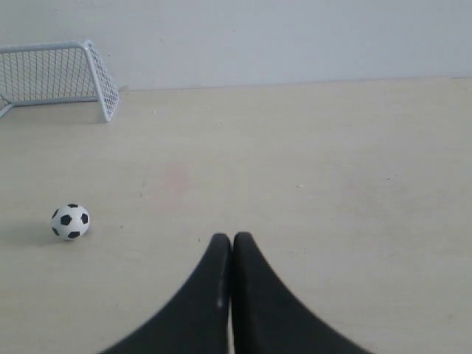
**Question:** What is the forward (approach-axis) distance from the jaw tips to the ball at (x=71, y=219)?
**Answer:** 21.4 cm

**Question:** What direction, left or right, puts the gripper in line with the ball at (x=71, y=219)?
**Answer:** left

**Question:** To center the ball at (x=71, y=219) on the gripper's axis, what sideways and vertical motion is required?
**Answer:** left by 15.6 cm, down by 10.4 cm

